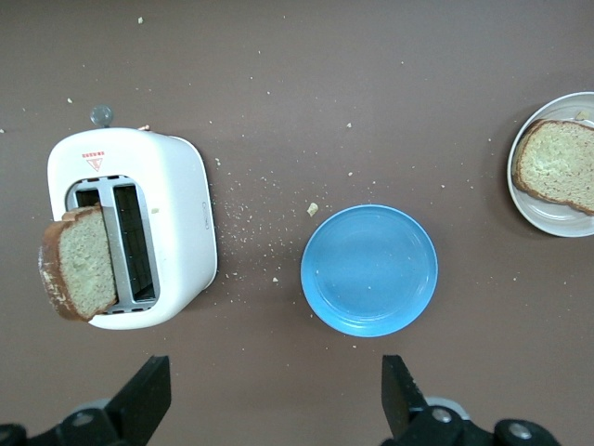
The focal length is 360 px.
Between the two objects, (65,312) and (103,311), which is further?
(103,311)

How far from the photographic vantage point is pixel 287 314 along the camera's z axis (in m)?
0.562

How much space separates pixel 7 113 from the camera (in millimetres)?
528

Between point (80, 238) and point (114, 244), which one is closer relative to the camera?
point (80, 238)

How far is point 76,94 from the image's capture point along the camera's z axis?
0.521 meters

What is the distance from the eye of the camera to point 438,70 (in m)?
0.504

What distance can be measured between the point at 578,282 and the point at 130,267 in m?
0.629

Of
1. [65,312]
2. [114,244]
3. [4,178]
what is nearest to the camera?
[65,312]

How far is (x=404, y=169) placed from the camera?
52.5cm

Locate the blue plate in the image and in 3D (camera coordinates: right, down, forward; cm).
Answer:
(369, 269), at (10.5, 6.5, 54.2)

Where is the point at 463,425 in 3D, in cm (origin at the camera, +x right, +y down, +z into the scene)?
(4.6, 5.5, 9.9)

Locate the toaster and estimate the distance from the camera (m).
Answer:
(176,186), 0.404 m

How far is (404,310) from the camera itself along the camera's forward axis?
1.776 ft

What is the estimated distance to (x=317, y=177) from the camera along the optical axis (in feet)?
1.739

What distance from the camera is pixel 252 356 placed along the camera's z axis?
1.882ft

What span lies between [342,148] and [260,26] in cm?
20.5

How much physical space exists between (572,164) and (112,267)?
0.609 metres

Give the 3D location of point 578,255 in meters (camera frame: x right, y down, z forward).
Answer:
(0.419, 0.044, 0.536)

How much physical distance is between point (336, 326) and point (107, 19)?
0.553 meters
